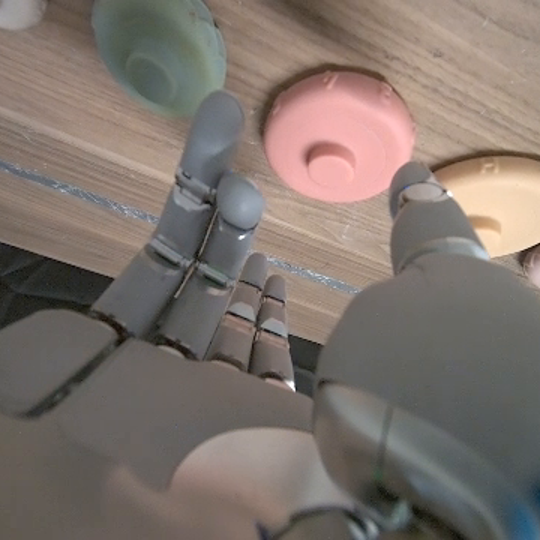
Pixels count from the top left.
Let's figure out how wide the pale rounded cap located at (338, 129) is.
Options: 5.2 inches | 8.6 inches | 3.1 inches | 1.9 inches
3.1 inches
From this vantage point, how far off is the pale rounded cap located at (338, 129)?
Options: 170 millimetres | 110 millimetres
170 millimetres
